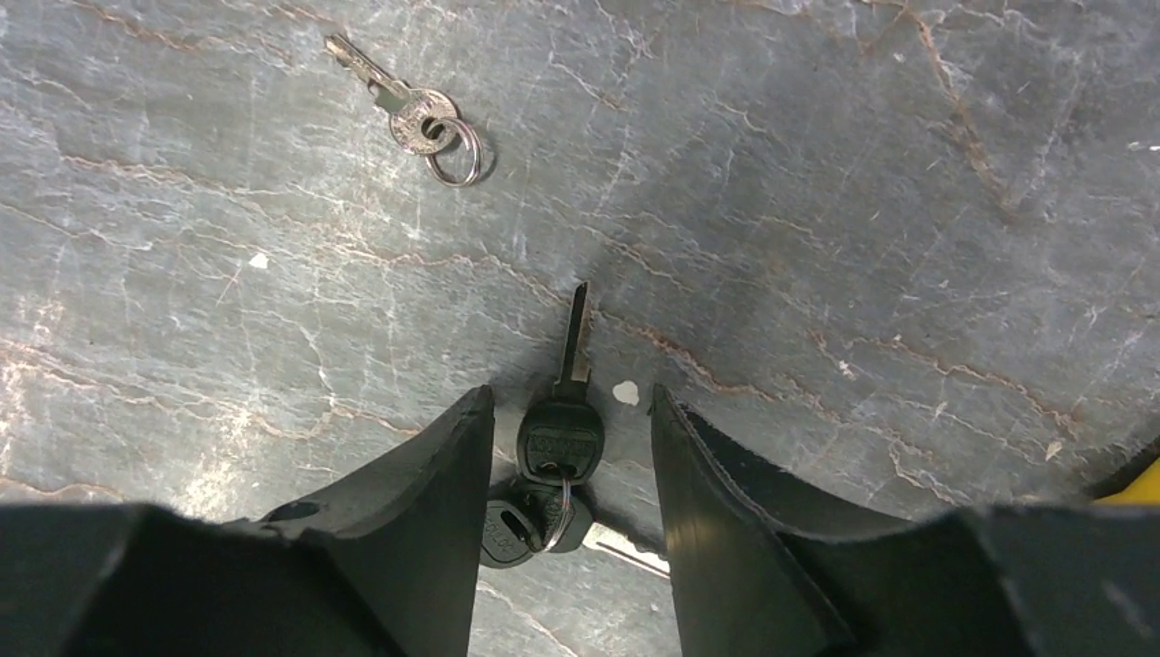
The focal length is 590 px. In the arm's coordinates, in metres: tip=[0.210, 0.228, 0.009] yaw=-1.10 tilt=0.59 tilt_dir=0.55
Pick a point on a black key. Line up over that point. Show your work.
Black key: pixel (562, 438)
Spot straight below the gripper: (572, 398)
Error right in the picture ≈ -0.003 m
Error up in the picture ≈ -0.010 m
Picture right, in the arm's axes = (cos(yaw), sin(yaw)) = (cos(-1.10), sin(-1.10)) = (0.454, -0.891)
Picture up, in the arm's axes = (-sin(yaw), cos(yaw)) = (0.891, 0.454)
Move = error right · picture right + error up · picture up = -0.003 · (0.454, -0.891) + (-0.010) · (0.891, 0.454) = (-0.010, -0.002) m
New position = tip + move = (0.210, 0.228) + (-0.010, -0.002) = (0.200, 0.226) m
Distance to move = √((-0.010)² + (-0.002)²) = 0.010 m
Lined up before the move (within 0.02 m)? 0.010 < 0.02, so yes
